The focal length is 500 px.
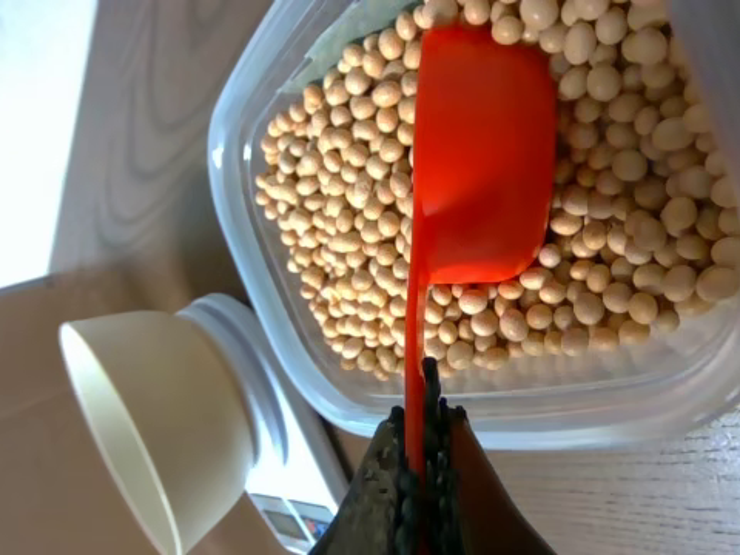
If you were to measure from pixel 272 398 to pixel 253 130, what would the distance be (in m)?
0.207

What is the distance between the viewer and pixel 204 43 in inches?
11.70

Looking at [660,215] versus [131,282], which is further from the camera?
[131,282]

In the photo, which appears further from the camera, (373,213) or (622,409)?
(373,213)

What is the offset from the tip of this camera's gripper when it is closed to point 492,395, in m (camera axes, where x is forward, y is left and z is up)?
(0.033, -0.025, 0.004)

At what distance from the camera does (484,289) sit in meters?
0.131

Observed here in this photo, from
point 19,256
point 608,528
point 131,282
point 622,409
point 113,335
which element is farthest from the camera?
point 19,256

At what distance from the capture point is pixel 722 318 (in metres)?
0.084

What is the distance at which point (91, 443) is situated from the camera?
996 mm

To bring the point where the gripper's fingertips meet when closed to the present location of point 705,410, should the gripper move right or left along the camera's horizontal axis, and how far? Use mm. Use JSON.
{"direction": "right", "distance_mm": 49}

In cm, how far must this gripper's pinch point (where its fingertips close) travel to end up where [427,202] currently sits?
5.2

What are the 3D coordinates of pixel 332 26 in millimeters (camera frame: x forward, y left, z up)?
(122, 9, 61)

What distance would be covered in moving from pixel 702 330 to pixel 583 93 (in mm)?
53

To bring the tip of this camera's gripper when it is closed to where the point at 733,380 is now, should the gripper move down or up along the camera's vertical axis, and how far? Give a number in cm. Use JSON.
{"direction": "up", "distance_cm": 1.8}

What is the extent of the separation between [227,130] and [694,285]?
0.448ft

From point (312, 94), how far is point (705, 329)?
0.373 ft

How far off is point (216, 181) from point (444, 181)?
0.097 meters

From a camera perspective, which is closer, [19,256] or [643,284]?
[643,284]

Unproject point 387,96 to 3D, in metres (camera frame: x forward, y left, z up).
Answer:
(0.128, -0.005, 0.046)

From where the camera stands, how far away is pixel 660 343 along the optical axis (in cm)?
9.5

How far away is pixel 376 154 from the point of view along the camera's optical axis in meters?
0.139

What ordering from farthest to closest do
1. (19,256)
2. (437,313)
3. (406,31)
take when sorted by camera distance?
(19,256) → (437,313) → (406,31)

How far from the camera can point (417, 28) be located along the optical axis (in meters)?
0.118

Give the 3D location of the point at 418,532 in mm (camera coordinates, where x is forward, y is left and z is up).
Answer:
(61, -6, -31)

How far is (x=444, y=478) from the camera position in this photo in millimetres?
67

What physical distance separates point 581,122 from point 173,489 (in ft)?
0.891

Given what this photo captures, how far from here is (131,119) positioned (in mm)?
418
